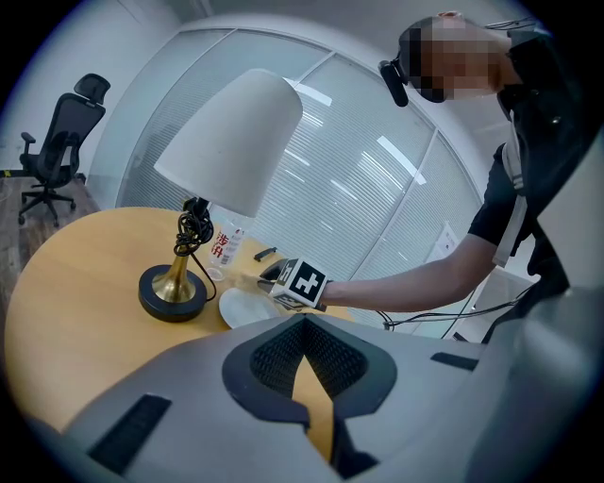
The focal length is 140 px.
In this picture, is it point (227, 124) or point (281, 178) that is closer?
point (227, 124)

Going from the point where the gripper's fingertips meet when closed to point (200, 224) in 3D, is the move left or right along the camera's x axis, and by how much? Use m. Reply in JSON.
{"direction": "left", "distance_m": 0.160}

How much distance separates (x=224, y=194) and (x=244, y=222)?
0.616 feet

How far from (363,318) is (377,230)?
0.737 meters

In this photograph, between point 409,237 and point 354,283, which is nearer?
point 354,283

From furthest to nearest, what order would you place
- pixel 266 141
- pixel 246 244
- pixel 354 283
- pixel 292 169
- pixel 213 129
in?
pixel 292 169 > pixel 246 244 > pixel 354 283 > pixel 266 141 > pixel 213 129

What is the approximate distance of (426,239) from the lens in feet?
3.130

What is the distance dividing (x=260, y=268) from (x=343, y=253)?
595 mm

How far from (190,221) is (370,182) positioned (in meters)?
1.001

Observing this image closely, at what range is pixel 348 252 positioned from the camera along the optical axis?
947 millimetres

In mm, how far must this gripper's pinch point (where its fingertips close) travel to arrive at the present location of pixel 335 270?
896

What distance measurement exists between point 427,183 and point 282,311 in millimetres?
1344

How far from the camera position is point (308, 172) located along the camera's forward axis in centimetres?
84.9

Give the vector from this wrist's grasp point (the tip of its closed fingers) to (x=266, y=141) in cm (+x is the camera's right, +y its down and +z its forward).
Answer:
(-4.8, -16.6, 2.8)

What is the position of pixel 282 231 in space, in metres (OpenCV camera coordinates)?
(-0.130, -0.066, 0.908)

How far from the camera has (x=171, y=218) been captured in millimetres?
430

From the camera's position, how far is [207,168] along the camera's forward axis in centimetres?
11.2

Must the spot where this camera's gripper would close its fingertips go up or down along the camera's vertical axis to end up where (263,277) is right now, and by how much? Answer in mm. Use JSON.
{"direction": "down", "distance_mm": 42}

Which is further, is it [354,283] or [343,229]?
[343,229]

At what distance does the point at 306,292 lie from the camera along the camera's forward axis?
221mm

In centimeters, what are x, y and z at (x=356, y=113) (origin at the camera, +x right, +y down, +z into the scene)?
(38.1, -91.7, 77.8)

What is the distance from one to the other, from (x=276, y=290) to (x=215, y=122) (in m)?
0.243

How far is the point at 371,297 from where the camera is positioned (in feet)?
0.776

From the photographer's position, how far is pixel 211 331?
0.206m

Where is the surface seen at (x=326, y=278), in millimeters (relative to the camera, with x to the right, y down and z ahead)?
(40, 65, 242)

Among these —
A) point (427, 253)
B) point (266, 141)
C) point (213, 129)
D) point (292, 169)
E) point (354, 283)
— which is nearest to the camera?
point (213, 129)

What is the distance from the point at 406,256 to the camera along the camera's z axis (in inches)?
38.26
